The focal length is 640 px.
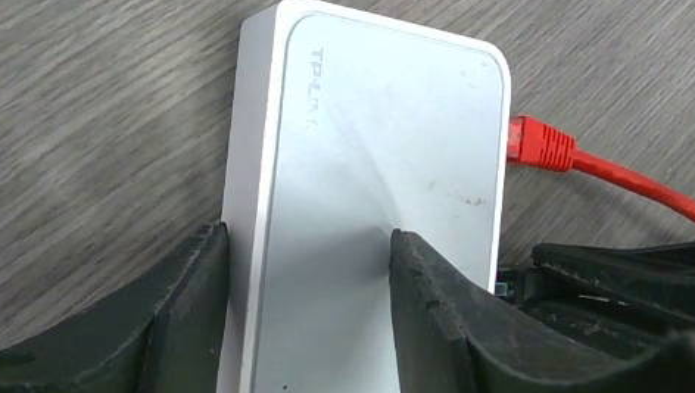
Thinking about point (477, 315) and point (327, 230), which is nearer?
point (477, 315)

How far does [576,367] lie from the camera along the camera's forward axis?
2.78 inches

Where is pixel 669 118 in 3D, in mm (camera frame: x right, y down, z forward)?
(120, -29, 241)

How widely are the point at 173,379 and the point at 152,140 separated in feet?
0.233

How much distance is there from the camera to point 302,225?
14.0cm

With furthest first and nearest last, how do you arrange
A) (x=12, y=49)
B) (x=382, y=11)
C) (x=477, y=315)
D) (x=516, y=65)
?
(x=516, y=65)
(x=382, y=11)
(x=12, y=49)
(x=477, y=315)

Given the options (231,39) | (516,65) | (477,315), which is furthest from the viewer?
(516,65)

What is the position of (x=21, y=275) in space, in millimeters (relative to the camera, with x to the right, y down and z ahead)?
(-69, 17, 132)

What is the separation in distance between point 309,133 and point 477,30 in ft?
0.261

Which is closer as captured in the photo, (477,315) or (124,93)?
(477,315)

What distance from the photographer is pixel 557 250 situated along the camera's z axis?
0.616 ft

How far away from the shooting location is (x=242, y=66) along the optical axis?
148 millimetres

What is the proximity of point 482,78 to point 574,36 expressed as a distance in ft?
0.226

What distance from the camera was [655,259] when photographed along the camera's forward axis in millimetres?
193

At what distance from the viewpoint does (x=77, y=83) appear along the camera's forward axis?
135 millimetres

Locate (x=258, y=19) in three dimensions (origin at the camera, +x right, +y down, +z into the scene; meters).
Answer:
(-0.020, -0.040, 0.142)

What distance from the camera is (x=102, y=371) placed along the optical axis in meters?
0.063

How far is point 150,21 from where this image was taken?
0.142m

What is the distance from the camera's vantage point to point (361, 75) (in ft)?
0.472

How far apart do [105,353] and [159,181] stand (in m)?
0.078

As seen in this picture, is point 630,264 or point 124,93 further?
point 630,264

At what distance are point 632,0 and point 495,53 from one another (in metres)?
0.094

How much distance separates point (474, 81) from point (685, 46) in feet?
0.424
